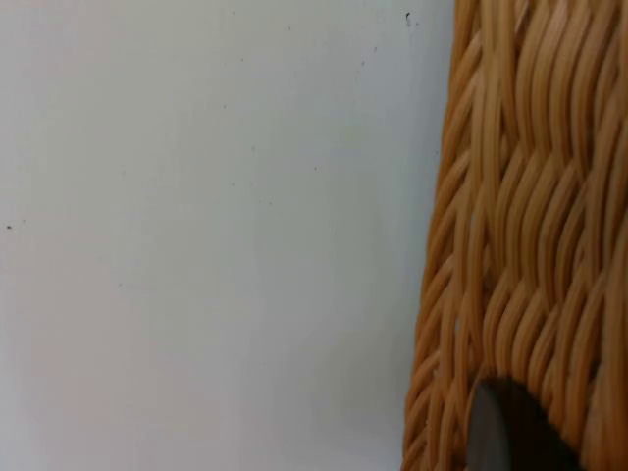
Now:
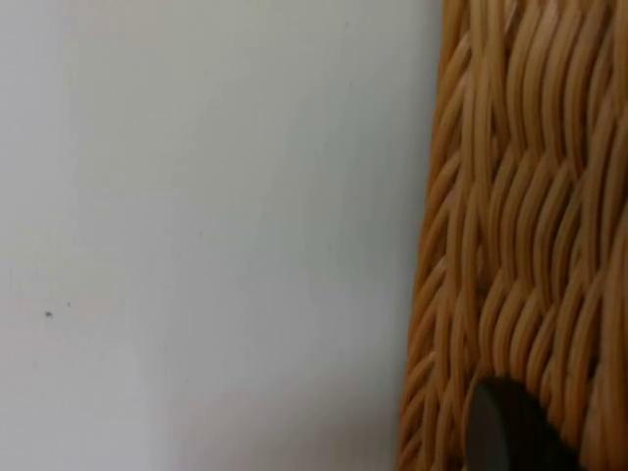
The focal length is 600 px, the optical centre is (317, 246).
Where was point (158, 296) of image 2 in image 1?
[94, 220]
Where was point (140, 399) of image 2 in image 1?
[84, 298]
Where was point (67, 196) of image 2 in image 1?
[20, 143]
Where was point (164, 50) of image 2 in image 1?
[88, 37]
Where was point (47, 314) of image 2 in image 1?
[8, 227]
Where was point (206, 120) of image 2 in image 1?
[124, 88]
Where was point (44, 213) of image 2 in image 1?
[4, 154]
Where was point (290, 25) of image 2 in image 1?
[187, 16]
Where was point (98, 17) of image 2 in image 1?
[38, 15]
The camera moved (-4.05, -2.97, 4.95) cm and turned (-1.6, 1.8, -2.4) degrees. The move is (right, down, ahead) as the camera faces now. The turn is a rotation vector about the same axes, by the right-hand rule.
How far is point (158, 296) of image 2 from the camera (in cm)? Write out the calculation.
Same point in image 1: (94, 220)
Lens distortion: small
With the camera's turn undone = (94, 220) rotated by (1.6, -1.8, 2.4) degrees = (74, 193)
Disparity in y = 193 - 296 = -103 px
Pixels from centre = 193 - 246 = -53 px
Depth = (focal length · move down - pixels from centre · move ahead) / disparity = (600 · (-2.97) - (-53) · 4.95) / (-103) = (-1782 - (-262.35)) / (-103) = -1519.65 / (-103) = 14.8 cm
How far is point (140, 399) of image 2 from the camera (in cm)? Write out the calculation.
Same point in image 1: (84, 298)
Lens distortion: small
With the camera's turn undone = (84, 298) rotated by (1.6, -1.8, 2.4) degrees = (61, 271)
Disparity in y = 271 - 399 = -128 px
Pixels from centre = 271 - 246 = 25 px
Depth = (focal length · move down - pixels from centre · move ahead) / disparity = (600 · (-2.97) - 25 · 4.95) / (-128) = (-1782 - 123.75) / (-128) = -1905.75 / (-128) = 14.9 cm
